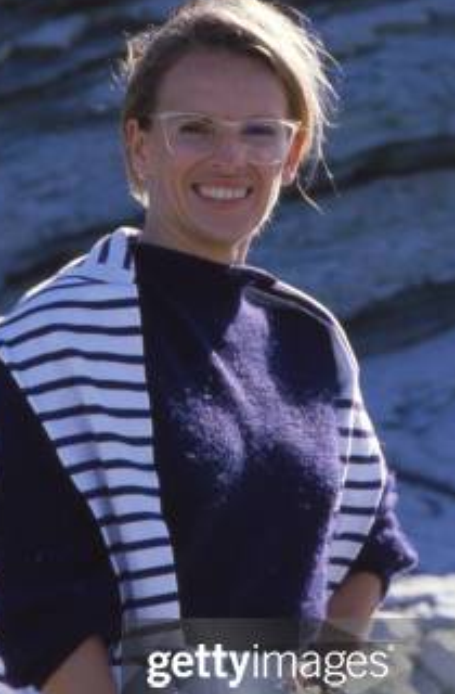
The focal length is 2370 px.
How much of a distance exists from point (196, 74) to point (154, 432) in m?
0.33

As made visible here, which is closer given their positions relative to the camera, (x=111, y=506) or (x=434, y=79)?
(x=111, y=506)

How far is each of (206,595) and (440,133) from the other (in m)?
4.65

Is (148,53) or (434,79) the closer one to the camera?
(148,53)

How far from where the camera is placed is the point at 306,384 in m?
2.13

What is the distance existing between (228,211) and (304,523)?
0.28 meters

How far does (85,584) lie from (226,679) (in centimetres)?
18

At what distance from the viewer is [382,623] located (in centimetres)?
457

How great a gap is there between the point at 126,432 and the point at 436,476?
12.8 ft

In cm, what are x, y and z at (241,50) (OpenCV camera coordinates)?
(1, -26, 207)

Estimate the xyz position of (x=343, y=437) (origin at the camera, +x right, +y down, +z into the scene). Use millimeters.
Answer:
(105, 82, 2155)

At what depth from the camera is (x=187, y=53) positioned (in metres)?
2.08

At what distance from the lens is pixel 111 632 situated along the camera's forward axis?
1923mm

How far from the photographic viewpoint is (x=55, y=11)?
20.0 feet

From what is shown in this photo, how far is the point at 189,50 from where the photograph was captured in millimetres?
2075

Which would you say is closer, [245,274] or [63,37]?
[245,274]

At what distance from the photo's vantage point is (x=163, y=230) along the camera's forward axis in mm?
2097

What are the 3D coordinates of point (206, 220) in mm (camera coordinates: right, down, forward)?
(-18, -111, 2084)

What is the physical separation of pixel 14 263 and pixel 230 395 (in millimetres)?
3880

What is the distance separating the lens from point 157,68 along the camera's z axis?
6.89 ft

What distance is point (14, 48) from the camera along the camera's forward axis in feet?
19.6
